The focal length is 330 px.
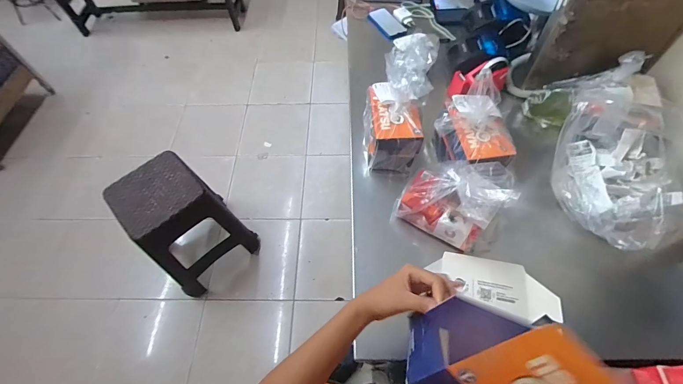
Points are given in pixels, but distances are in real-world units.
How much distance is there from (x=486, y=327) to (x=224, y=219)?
116.8 cm

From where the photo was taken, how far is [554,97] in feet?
2.81

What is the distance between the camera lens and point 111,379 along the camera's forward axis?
1.39 metres

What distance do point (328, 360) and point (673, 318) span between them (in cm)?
86.8

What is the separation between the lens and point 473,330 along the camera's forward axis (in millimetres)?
377

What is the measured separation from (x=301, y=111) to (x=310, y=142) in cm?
24.8

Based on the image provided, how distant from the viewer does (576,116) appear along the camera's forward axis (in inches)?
27.23

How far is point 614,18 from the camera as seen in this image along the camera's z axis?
0.77 metres

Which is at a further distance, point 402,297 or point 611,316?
point 611,316

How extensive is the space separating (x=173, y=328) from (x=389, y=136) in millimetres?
1338

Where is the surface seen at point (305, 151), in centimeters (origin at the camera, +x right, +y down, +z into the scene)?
(-19.9, -22.5, 183.3)

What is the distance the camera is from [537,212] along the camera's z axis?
37.50 inches

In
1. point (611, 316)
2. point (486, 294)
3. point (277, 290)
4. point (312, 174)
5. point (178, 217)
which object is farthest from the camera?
point (312, 174)

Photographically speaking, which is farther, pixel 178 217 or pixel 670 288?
pixel 178 217

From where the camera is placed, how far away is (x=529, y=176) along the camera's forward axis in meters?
0.95

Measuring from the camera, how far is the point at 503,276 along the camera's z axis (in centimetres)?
70.9

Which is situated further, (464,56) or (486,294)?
(464,56)

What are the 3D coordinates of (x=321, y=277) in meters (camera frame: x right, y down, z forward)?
(-0.089, 0.387, 1.502)

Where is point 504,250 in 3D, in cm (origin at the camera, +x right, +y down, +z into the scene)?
(49.1, 17.6, 100.0)

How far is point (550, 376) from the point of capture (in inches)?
12.19

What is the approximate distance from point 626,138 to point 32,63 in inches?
108.93

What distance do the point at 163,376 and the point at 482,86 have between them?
1.67 meters

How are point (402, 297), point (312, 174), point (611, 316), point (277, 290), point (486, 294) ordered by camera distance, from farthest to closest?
point (312, 174)
point (277, 290)
point (611, 316)
point (486, 294)
point (402, 297)
